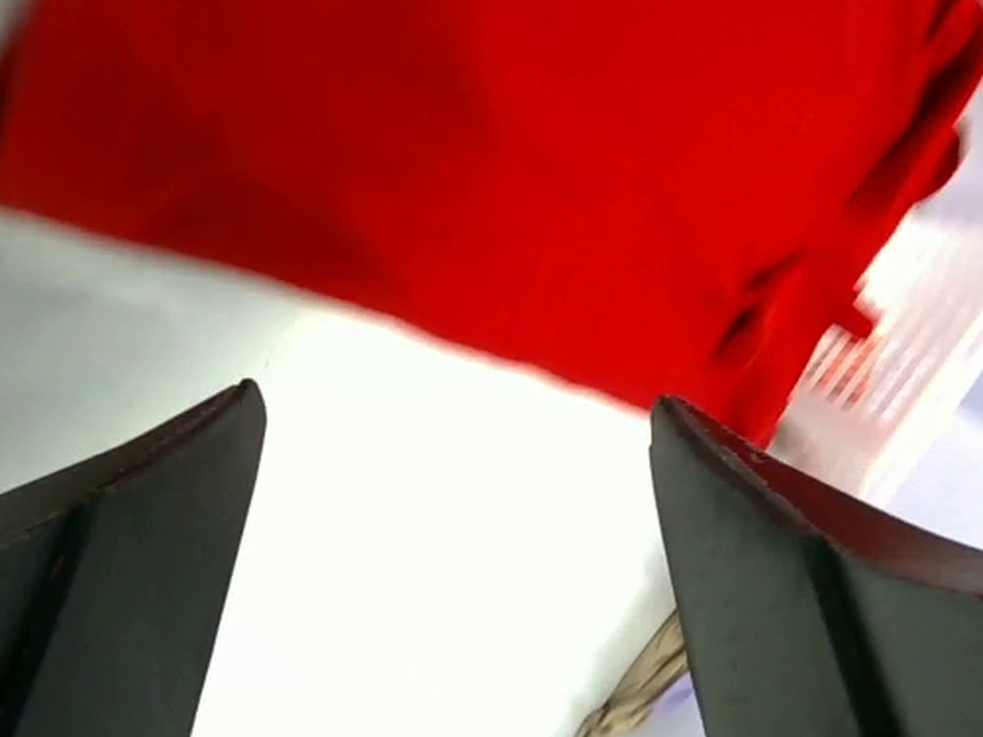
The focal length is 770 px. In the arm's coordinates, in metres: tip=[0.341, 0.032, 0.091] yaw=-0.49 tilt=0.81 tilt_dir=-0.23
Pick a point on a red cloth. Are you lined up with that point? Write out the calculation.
Red cloth: at (595, 110)
Spot straight below the gripper: (245, 248)
Error right in the picture ≈ 0.136 m
Error up in the picture ≈ -0.006 m (measured parallel to the ground, though from here the point appears above the landing spot)
Picture right, in the arm's axes = (cos(yaw), sin(yaw)) = (cos(-0.49), sin(-0.49)) = (0.882, -0.471)
Picture up, in the arm's axes = (-sin(yaw), cos(yaw)) = (0.471, 0.882)
Move = error right × picture right + error up × picture up = 0.136 × (0.882, -0.471) + (-0.006) × (0.471, 0.882) = (0.117, -0.069) m
Target = tip + move = (0.341, 0.032) + (0.117, -0.069) = (0.458, -0.037) m
Length of the move = √(0.117² + (-0.069)²) = 0.136 m
Lined up (within 0.02 m)? 0.136 ≥ 0.02, so no
